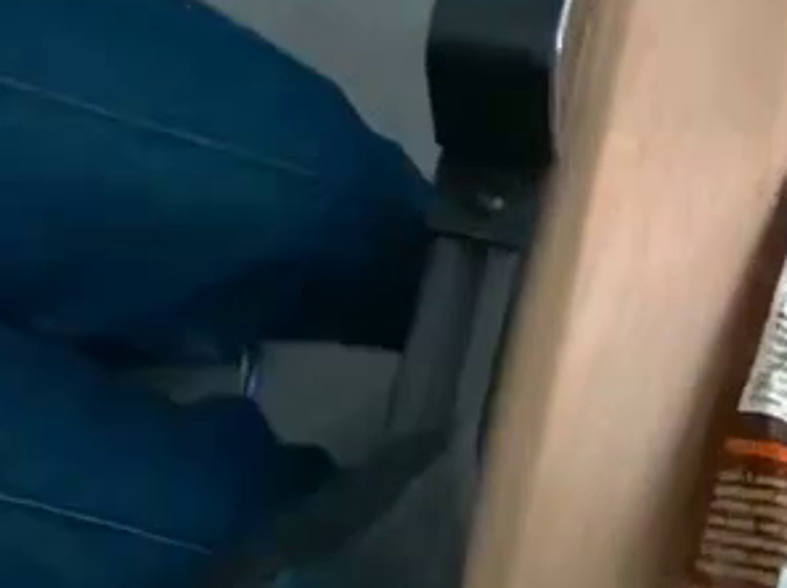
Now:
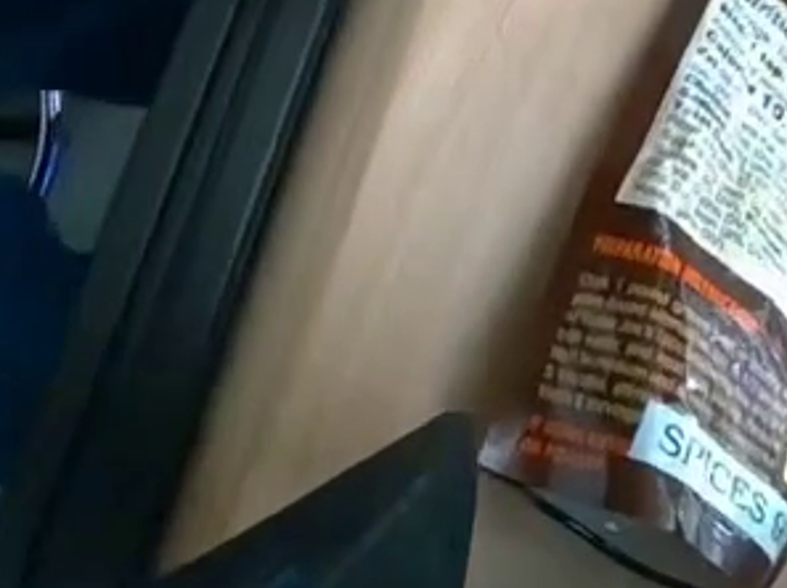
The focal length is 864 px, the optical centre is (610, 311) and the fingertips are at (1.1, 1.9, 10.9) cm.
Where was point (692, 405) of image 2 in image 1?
out of view
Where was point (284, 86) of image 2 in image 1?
[486, 350]
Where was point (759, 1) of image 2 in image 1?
out of view
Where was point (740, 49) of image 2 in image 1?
out of view
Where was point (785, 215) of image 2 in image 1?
out of view
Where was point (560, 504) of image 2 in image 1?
out of view
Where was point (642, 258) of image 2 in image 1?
[764, 453]
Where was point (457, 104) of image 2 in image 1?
[608, 355]
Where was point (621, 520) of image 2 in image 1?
out of view
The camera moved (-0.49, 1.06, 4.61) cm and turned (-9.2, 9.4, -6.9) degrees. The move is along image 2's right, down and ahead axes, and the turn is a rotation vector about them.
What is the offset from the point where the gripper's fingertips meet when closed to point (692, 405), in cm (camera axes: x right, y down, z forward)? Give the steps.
Match in image 1: out of view, so can't triangulate
Estimated depth ≈ 12.7 cm
Right of the camera = (x - centre x) × depth / focal length = (692 - 610) × 12.7 / 864 = 1.2 cm
Down from the camera = (y - centre y) × depth / focal length = (405 - 311) × 12.7 / 864 = 1.4 cm
From the fingertips = (right, down, depth) - fingertips = (1.2, 1.4, 12.7) - (1.1, 1.9, 10.9) = (0.1, -0.5, 1.8) cm
Is that point where the fingertips would close? no
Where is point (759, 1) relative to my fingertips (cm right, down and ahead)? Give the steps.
Match in image 1: out of view, so can't triangulate
Estimated depth ≈ 16.7 cm
Right of the camera = (x - centre x) × depth / focal length = (759 - 610) × 16.7 / 864 = 2.9 cm
Down from the camera = (y - centre y) × depth / focal length = (1 - 311) × 16.7 / 864 = -6.0 cm
From the fingertips = (right, down, depth) - fingertips = (2.9, -6.0, 16.7) - (1.1, 1.9, 10.9) = (1.8, -7.9, 5.8) cm
Is that point where the fingertips would close? no
